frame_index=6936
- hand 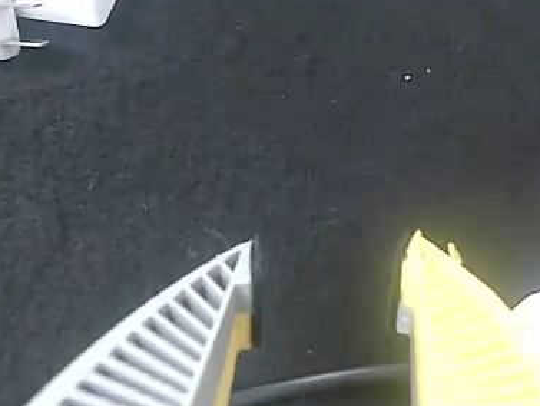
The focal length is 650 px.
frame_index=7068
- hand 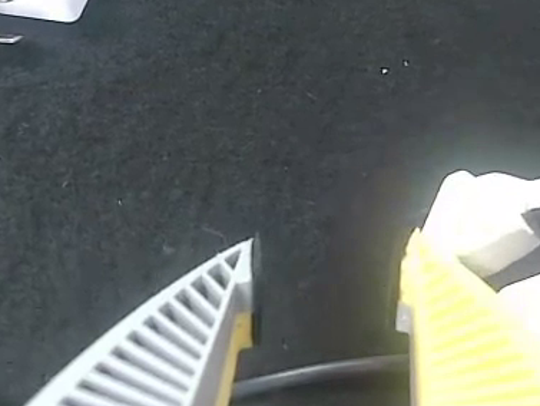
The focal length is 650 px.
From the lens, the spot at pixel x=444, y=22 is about 23.8 centimetres away.
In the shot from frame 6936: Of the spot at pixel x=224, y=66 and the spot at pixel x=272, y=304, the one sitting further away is the spot at pixel x=224, y=66.
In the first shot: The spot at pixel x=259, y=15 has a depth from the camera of 24.1 centimetres.
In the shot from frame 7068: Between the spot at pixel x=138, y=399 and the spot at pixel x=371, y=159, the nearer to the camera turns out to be the spot at pixel x=138, y=399.
